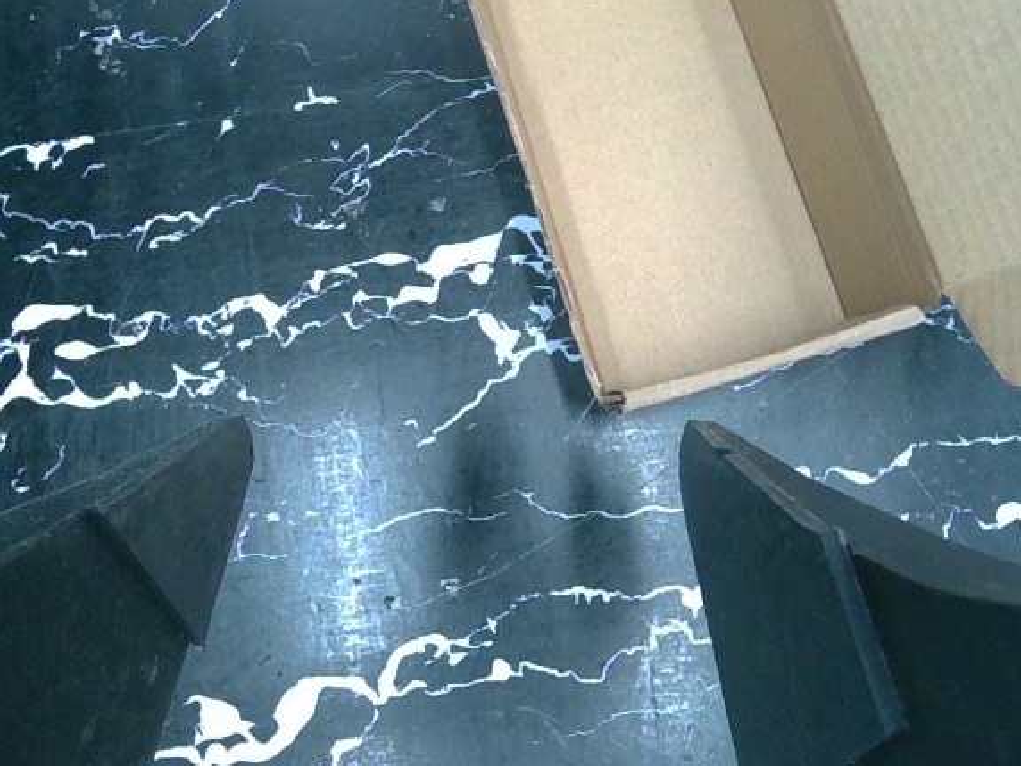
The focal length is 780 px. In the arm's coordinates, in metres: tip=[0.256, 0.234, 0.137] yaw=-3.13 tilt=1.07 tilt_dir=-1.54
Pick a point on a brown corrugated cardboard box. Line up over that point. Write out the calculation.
Brown corrugated cardboard box: pixel (863, 113)
Going straight down, the gripper lands at: (488, 463)
Offset right in the image ≈ 0.116 m
Offset up in the image ≈ 0.099 m
Image right, in the arm's axes = (cos(yaw), sin(yaw)) = (cos(-3.13), sin(-3.13)) = (-1.000, -0.012)
Image up, in the arm's axes = (-sin(yaw), cos(yaw)) = (0.012, -1.000)
Move = offset right * image right + offset up * image up = 0.116 * (-1.000, -0.012) + 0.099 * (0.012, -1.000) = (-0.115, -0.100) m
Goal = tip + move = (0.256, 0.234) + (-0.115, -0.100) = (0.141, 0.134) m
Distance to move = sqrt((-0.115)^2 + (-0.100)^2) = 0.152 m
Already lined up (within 0.02 m)? 0.152 >= 0.02, so no
